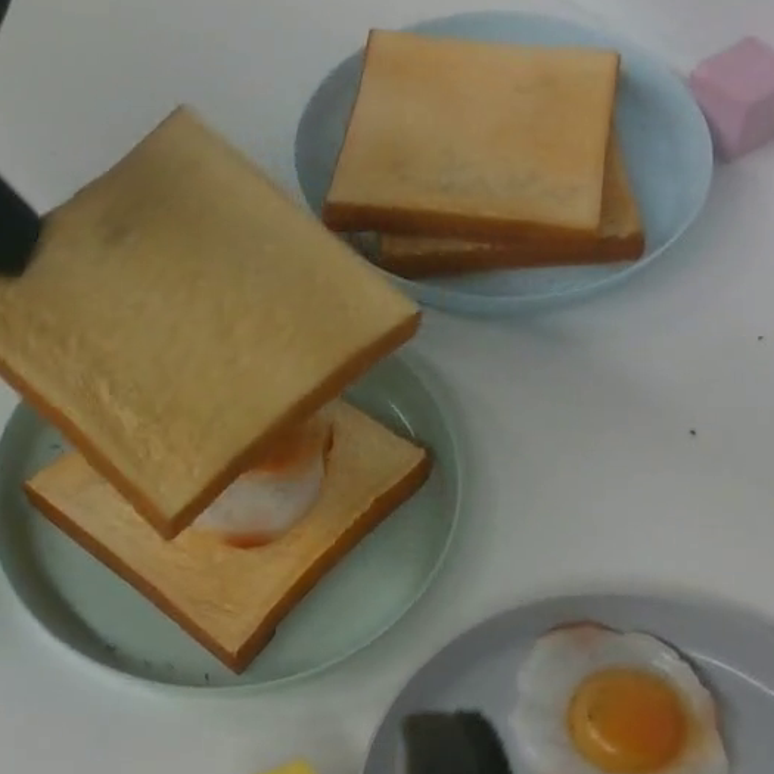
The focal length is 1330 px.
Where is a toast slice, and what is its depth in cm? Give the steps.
Location: (196, 316)
Opposite edges: (48, 418), (299, 206)
Apparent span = √((299 - 48)² + (418 - 206)²) = 329 px
Actual span ≈ 11.0 cm
Distance from the camera = focal length · actual span / apparent span = 1330 · 11.0 / 329 = 44.5 cm
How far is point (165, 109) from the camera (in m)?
0.68
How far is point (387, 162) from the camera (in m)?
0.59
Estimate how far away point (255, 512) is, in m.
0.50
